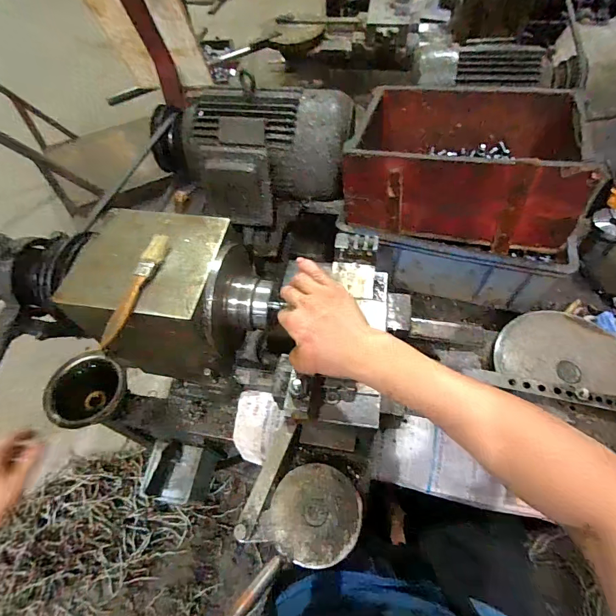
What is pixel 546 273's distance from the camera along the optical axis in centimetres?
61.1

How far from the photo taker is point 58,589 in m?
1.10

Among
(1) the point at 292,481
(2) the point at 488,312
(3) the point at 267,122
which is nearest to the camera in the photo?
(1) the point at 292,481

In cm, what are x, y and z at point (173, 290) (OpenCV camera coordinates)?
(-15.8, -2.0, 44.0)

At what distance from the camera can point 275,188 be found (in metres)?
0.68

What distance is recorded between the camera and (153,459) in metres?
0.67

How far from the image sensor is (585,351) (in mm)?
519

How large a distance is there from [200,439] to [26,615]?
99.9 cm

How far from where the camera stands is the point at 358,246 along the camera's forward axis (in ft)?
1.98

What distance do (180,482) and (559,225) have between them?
0.73 m

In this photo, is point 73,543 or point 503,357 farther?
point 73,543

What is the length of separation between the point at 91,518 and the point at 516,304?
1266mm

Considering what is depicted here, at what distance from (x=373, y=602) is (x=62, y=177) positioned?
6.626ft

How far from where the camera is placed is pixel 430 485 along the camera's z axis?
0.57 metres

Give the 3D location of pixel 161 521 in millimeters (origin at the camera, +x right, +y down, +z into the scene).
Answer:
(-458, 667, 1169)

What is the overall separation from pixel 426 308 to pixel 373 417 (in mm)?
361

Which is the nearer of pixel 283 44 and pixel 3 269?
pixel 3 269

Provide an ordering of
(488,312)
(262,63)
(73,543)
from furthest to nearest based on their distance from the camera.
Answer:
(262,63)
(73,543)
(488,312)

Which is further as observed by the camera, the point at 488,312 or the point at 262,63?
the point at 262,63

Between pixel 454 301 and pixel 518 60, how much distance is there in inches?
20.44

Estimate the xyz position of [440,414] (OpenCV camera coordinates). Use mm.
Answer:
(110, 89, 312)

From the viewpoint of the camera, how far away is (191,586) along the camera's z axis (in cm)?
111.6

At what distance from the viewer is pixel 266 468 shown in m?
0.43
